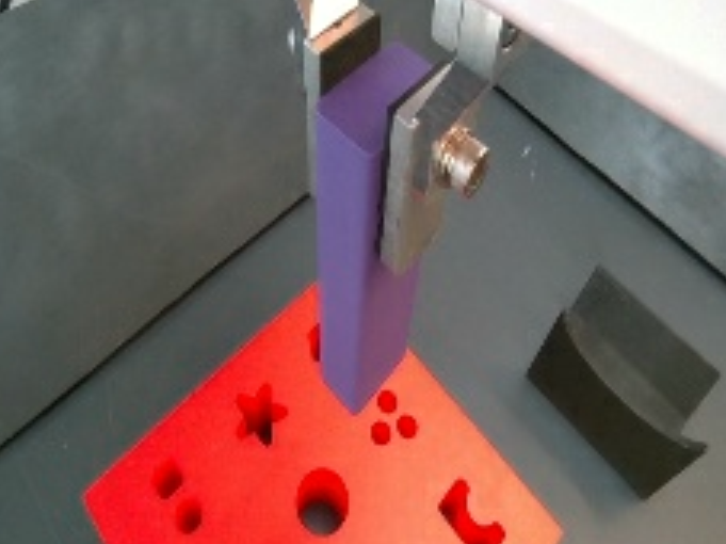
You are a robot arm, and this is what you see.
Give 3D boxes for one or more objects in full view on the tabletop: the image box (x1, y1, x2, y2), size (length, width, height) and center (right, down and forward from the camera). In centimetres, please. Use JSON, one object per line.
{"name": "black curved block", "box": [528, 269, 720, 499], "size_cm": [11.8, 10.8, 6.4], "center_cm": [22.4, 6.8, 43.0]}

